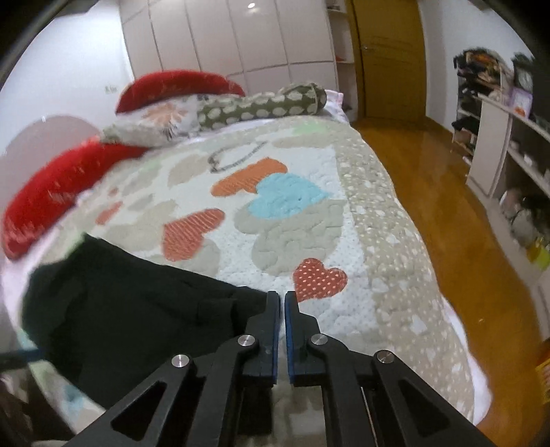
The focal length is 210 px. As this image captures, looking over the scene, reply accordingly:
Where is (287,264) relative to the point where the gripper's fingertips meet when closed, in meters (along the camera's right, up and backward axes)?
(0.009, 0.018, -0.056)

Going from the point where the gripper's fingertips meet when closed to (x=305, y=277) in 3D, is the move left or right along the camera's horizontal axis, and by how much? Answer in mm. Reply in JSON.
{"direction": "right", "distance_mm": 22}

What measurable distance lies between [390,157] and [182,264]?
70.20 inches

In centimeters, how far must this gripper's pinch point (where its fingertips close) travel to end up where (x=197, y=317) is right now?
6.6

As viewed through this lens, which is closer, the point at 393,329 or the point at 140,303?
the point at 393,329

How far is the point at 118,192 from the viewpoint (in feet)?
1.428

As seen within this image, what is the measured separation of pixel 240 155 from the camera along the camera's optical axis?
374 millimetres

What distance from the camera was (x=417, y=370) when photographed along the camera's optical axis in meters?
0.102

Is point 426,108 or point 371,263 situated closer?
point 371,263

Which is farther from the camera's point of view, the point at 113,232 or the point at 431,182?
the point at 431,182

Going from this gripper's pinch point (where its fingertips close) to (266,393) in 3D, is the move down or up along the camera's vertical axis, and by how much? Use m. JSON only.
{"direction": "down", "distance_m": 0.060}

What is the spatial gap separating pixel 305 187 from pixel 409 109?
2915 mm

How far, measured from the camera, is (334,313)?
146 millimetres

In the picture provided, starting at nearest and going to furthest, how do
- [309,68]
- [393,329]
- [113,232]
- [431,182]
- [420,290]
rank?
[393,329] < [420,290] < [113,232] < [431,182] < [309,68]

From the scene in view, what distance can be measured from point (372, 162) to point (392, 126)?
2479 mm

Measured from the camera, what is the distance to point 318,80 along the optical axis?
151.9 centimetres

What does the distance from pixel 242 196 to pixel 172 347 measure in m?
0.199

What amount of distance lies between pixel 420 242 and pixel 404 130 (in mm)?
2583

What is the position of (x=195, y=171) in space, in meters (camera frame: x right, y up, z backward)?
(-0.162, 0.143, -0.381)

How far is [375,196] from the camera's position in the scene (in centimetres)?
23.9

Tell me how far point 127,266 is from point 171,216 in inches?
4.31

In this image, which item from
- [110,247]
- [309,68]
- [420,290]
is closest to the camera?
[420,290]

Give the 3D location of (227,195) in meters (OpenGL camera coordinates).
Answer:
(-0.068, 0.066, -0.281)

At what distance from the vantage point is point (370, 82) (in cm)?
180.9

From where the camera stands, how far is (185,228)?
250 mm

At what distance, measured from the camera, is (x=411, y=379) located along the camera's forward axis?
0.049 meters

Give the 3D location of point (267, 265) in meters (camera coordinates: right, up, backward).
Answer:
(-0.008, -0.020, -0.189)
